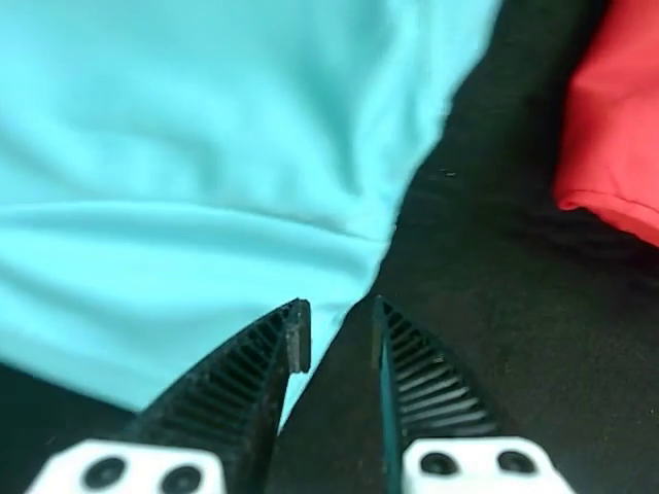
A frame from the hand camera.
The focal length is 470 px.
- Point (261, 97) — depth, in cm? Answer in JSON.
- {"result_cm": 16.4}
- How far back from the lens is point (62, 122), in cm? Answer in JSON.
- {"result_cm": 16.3}
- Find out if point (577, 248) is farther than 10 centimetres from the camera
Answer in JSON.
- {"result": true}
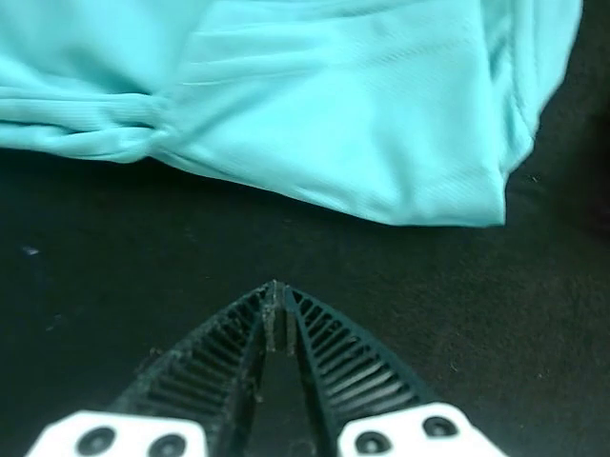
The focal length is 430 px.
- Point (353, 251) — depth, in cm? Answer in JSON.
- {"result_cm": 19.4}
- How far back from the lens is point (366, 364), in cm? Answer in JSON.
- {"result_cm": 9.5}
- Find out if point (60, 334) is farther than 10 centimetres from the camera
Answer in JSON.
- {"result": true}
